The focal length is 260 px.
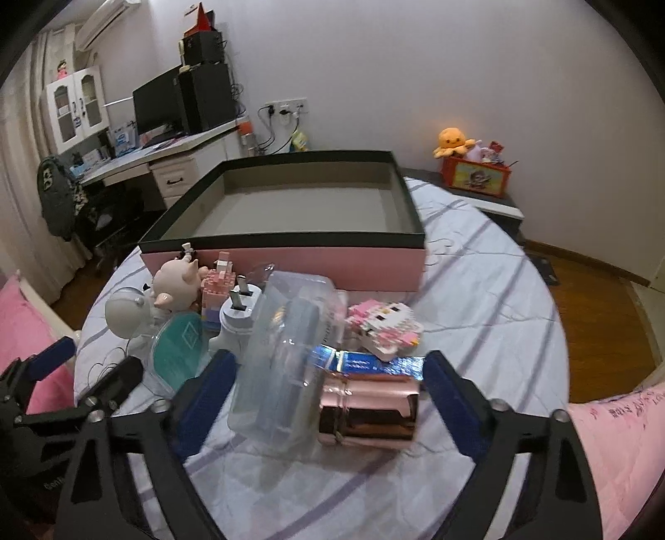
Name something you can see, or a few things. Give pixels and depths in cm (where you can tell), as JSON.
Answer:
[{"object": "empty pink black-rimmed box", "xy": [291, 257], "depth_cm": 20.9}, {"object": "clear plastic case", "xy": [282, 362]}]

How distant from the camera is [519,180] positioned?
1.082 m

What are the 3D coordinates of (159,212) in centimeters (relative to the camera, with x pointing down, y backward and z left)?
(-64.4, -187.1, 150.2)

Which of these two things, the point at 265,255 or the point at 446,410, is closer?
the point at 446,410

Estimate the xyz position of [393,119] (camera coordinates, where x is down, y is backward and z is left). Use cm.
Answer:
(-85.0, -108.4, -33.6)

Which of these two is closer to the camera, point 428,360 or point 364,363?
point 428,360

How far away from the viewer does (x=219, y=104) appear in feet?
3.286

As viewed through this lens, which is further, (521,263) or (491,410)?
(521,263)

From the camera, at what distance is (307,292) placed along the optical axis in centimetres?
12.3

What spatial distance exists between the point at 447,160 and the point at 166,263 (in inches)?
48.67

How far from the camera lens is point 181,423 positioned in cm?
6.0

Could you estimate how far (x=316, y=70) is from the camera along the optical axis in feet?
3.172

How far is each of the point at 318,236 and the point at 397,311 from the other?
0.267 feet

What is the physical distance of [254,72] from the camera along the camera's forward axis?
39.56 inches

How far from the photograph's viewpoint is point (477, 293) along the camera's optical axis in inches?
8.29

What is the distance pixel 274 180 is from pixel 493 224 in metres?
0.343

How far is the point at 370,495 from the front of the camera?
0.109 meters

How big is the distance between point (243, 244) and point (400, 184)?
19.4 cm
